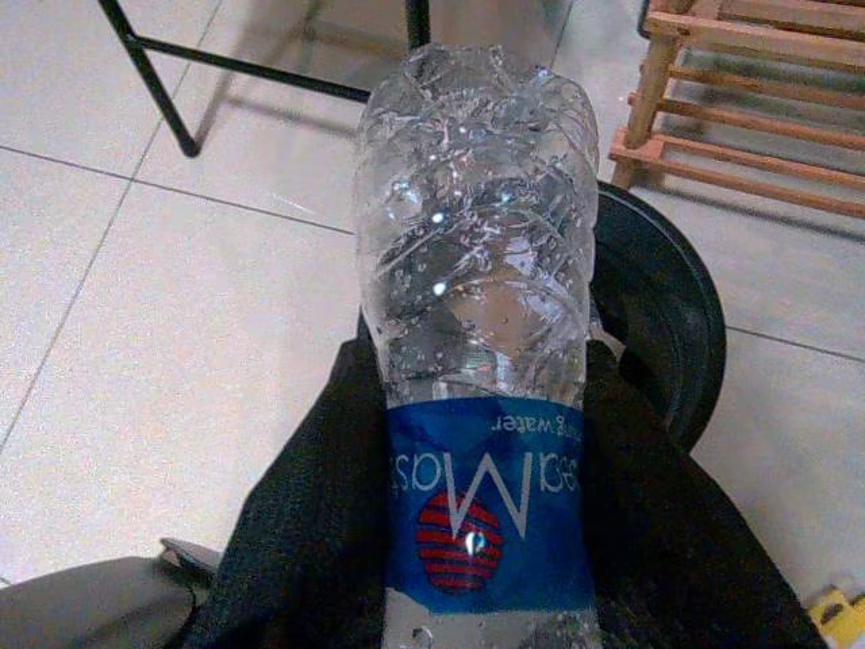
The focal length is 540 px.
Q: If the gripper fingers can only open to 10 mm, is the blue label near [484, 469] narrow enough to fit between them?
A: No
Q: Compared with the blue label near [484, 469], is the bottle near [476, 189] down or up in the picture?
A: Up
